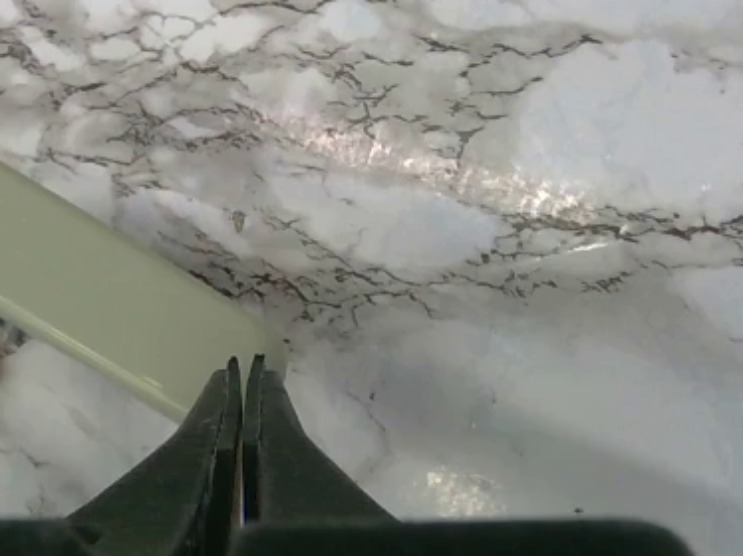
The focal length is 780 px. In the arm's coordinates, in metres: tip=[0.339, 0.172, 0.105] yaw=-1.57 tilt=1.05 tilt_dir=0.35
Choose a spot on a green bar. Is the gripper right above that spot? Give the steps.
Green bar: pixel (38, 263)
Where the gripper would land: (416, 375)
Offset right in the image ~ -0.044 m
Offset up in the image ~ 0.026 m
Image right, in the arm's axes = (cos(yaw), sin(yaw)) = (cos(-1.57), sin(-1.57)) = (0.001, -1.000)
Image up, in the arm's axes = (-sin(yaw), cos(yaw)) = (1.000, 0.001)
Move = offset right * image right + offset up * image up = -0.044 * (0.001, -1.000) + 0.026 * (1.000, 0.001) = (0.026, 0.044) m
Target = tip + move = (0.339, 0.172) + (0.026, 0.044) = (0.365, 0.216) m
Distance to move = sqrt(0.026**2 + 0.044**2) = 0.051 m
Lined up (within 0.02 m)? 0.051 >= 0.02, so no
